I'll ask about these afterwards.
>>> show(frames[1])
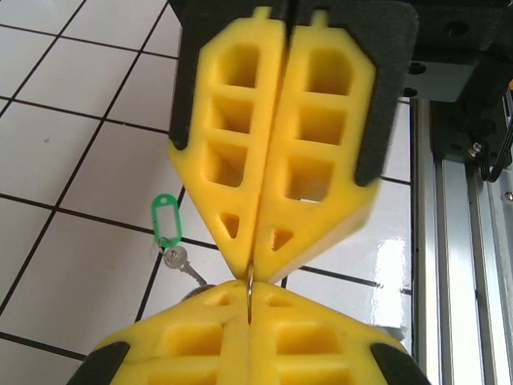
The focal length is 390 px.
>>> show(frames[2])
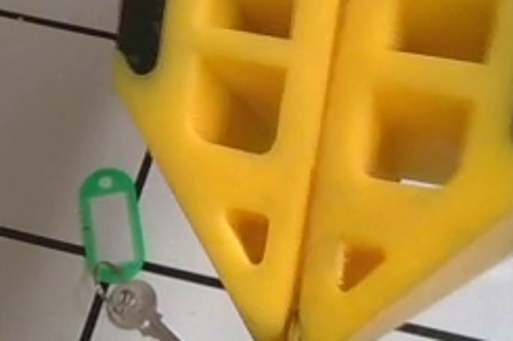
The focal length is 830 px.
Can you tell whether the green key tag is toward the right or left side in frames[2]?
left

